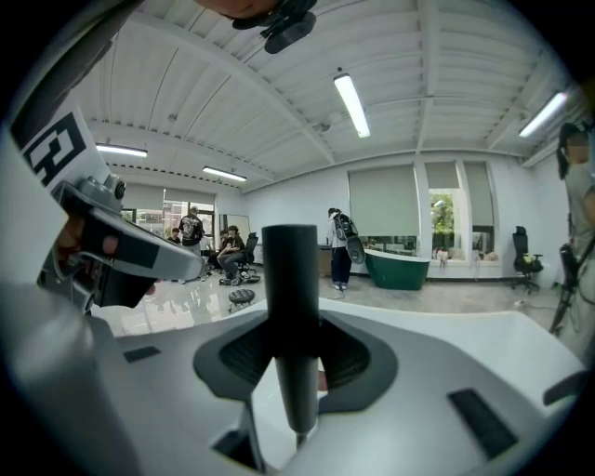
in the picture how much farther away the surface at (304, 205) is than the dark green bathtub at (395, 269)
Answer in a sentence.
Taking the dark green bathtub at (395, 269) as the reference, the surface at (304, 205) is farther away by 175cm.
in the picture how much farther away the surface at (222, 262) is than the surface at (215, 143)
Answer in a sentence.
Taking the surface at (215, 143) as the reference, the surface at (222, 262) is farther away by 73cm.
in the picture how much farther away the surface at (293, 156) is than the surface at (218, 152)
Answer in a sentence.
Taking the surface at (218, 152) as the reference, the surface at (293, 156) is farther away by 55cm.
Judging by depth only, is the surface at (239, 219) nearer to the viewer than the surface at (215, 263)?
Nope.
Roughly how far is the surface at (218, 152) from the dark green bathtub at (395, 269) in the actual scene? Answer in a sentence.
The segment joining the surface at (218, 152) and the dark green bathtub at (395, 269) has a length of 423cm.
